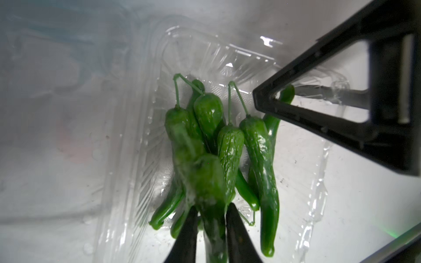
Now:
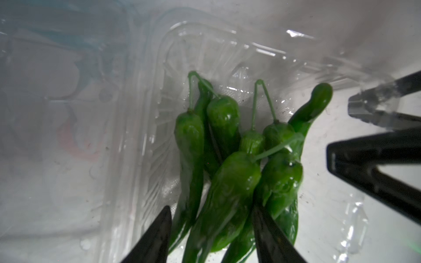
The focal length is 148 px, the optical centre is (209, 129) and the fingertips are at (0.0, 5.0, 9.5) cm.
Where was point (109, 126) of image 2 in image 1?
[110, 117]
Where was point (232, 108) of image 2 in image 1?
[216, 103]
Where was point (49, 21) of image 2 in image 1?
[54, 20]
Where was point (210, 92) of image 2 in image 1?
[195, 90]
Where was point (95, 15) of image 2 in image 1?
[98, 16]
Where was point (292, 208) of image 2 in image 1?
[272, 186]
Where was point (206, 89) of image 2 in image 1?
[193, 87]
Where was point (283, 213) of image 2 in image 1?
[266, 191]
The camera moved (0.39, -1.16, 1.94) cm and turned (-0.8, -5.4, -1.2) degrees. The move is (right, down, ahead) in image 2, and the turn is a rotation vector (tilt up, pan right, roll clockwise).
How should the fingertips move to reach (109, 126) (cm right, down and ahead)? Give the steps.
Same point in image 1: (110, 117)
Lens distortion: small
With the camera's turn undone = (110, 117) rotated by (0.8, 5.4, 1.2) degrees = (129, 114)
Parallax in x = 129 − 109 = 20 px
Pixels from centre = 129 − 209 = -80 px
Depth = (focal length × move right − pixels from centre × move ahead) / parallax = (148 × 0.39 − (-80) × 1.94) / 20 = (57.72 − (-155.2)) / 20 = 212.92 / 20 = 10.6 cm
Right of the camera = (x − centre x) × depth / focal length = (109 − 209) × 10.6 / 148 = -7.2 cm
Down from the camera = (y − centre y) × depth / focal length = (126 − 129) × 10.6 / 148 = -0.2 cm
Offset = (right, down, depth) − fingertips = (-7.2, -0.2, 10.6) − (0.0, 5.0, 9.5) = (-7.2, -5.2, 1.1) cm
Between the fingers? no
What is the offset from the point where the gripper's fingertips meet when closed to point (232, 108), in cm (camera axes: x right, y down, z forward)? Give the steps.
Same point in image 1: (216, 103)
Lens distortion: small, but non-square pixels can throw off triangulation
Estimated depth ≈ 9.2 cm
Right of the camera = (x − centre x) × depth / focal length = (232 − 209) × 9.2 / 148 = 1.4 cm
Down from the camera = (y − centre y) × depth / focal length = (108 − 129) × 9.2 / 148 = -1.3 cm
Offset = (right, down, depth) − fingertips = (1.4, -1.3, 9.2) − (0.0, 5.0, 9.5) = (1.4, -6.3, -0.3) cm
Between the fingers? no
